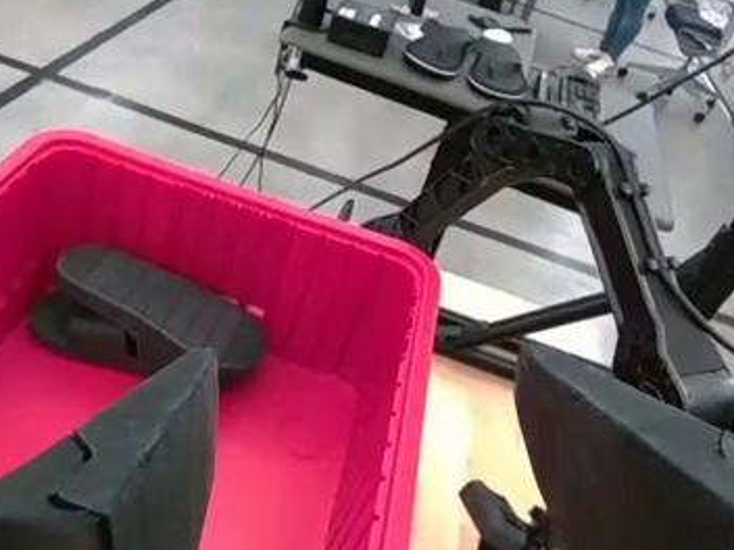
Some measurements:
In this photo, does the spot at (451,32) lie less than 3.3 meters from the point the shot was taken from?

yep

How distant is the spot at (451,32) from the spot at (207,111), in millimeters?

~1803 millimeters

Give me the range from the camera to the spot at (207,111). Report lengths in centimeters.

291.3 centimeters from the camera.

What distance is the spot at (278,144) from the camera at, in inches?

It's about 112.8 inches away.

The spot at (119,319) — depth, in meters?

About 0.681 meters from the camera.

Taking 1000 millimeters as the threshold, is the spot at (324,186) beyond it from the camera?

yep

